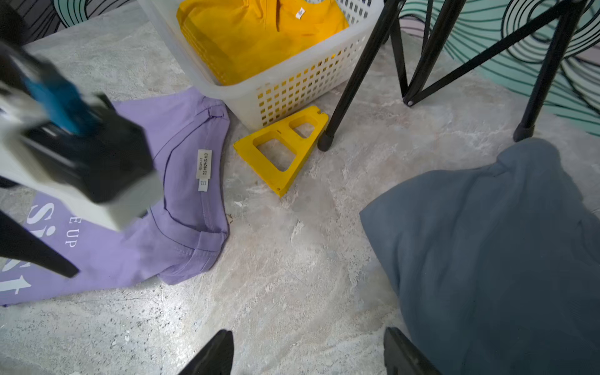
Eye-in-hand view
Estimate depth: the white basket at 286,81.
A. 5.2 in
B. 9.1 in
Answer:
B.
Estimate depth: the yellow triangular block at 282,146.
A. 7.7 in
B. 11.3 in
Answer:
B.
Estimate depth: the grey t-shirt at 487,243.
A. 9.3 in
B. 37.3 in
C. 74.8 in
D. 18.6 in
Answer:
A.
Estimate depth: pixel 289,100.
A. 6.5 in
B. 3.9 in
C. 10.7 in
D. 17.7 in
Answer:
C.
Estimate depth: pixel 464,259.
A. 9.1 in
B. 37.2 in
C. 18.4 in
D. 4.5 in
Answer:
A.
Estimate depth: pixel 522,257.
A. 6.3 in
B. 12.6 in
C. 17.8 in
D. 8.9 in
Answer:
D.
